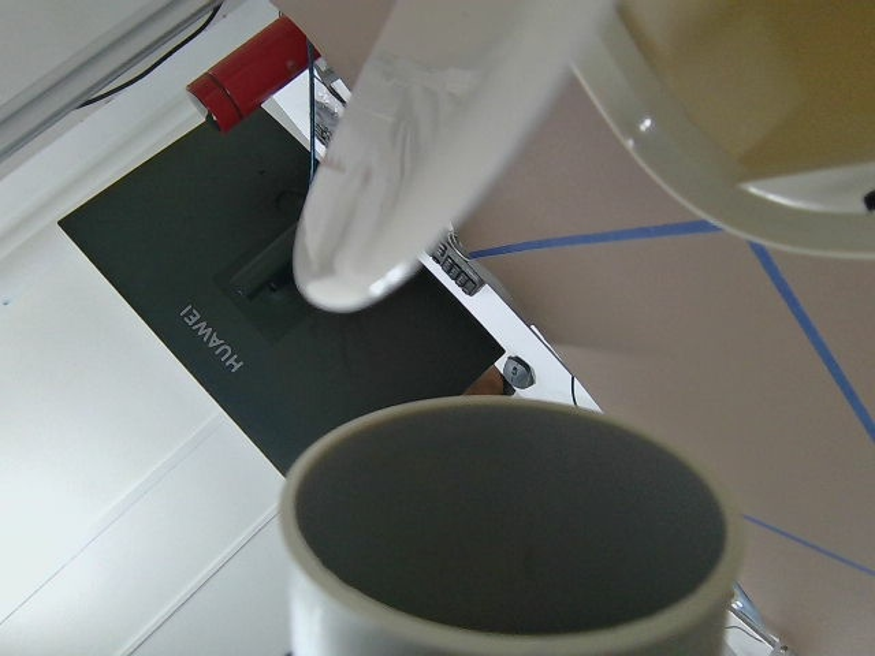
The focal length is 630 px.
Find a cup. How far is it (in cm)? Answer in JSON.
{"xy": [466, 525], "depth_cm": 15.5}
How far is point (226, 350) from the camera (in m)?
0.794
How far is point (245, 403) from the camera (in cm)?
78.2
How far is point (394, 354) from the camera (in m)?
0.814
